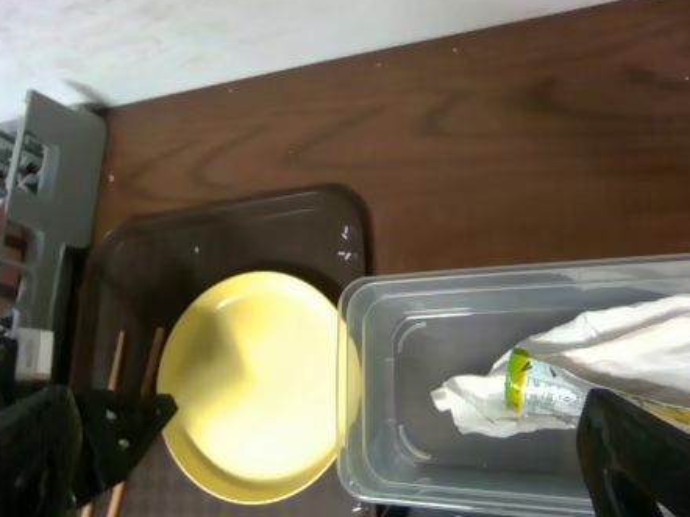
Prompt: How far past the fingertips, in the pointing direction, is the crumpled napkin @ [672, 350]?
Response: 19.1 cm

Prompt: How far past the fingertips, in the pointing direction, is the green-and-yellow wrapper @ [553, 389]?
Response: 18.8 cm

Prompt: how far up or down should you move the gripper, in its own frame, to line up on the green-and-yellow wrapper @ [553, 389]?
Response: 14.9 cm down

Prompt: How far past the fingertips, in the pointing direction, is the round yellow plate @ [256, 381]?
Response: 27.5 cm

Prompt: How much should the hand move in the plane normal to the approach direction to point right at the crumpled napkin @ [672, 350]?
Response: 22.0 cm right; 12.1 cm down

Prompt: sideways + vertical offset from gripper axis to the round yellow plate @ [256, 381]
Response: 5.7 cm left; 21.5 cm down

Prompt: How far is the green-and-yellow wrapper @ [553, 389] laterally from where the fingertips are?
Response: 14.9 cm right

